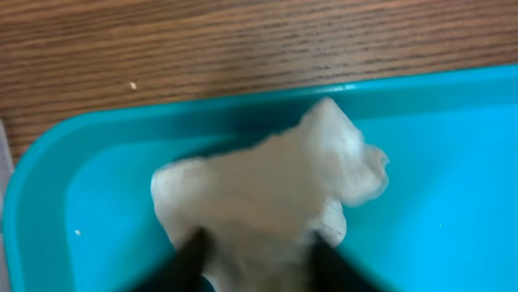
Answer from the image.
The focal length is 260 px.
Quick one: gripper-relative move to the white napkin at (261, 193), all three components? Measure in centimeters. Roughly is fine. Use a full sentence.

Your fingertips get to the white napkin if you move the hand 0 cm to the right, 2 cm up and 0 cm forward.

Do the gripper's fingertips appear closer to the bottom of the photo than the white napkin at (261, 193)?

Yes.

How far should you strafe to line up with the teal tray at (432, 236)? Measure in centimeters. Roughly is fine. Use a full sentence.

To line the gripper up with the teal tray, it needs to move 8 cm to the right.

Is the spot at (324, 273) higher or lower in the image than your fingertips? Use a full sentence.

In the image, the spot at (324, 273) appears lower than the fingertips.

